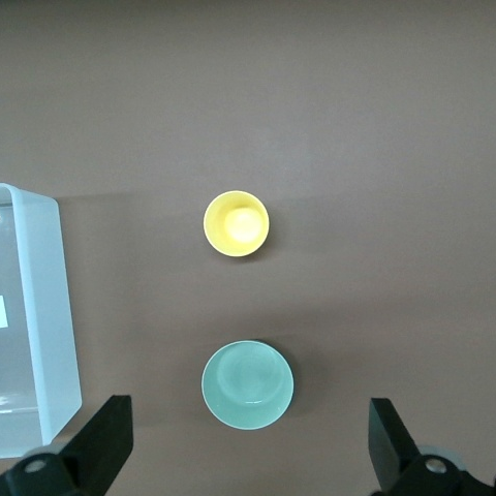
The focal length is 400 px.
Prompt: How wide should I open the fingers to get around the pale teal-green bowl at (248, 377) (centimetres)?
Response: 12.2

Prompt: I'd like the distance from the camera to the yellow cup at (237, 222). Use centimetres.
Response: 54.3

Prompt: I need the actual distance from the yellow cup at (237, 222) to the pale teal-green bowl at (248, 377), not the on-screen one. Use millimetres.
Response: 219

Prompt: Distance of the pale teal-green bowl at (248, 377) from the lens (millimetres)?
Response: 566

